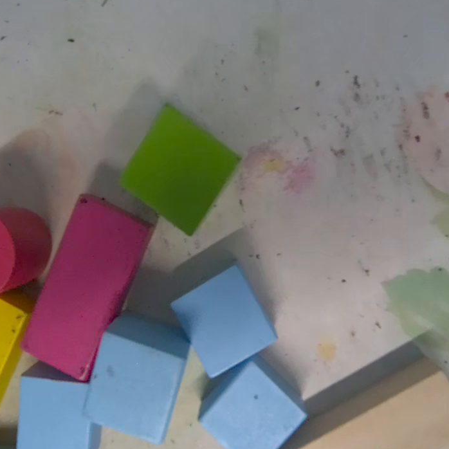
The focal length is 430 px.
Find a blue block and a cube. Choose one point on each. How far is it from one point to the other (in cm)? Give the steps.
Blue block: at (255, 415), depth ≈ 15.9 cm
Cube: at (220, 313), depth ≈ 15.8 cm
Gap across the image ≈ 3.7 cm
Depth gap = 15.9 − 15.8 = 0.1 cm
Distance = √(gap across the image² + depth gap²) = √(3.7² + 0.1²) = 3.7 cm
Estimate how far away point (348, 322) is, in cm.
17.0
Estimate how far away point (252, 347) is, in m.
0.158
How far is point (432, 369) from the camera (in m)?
0.159
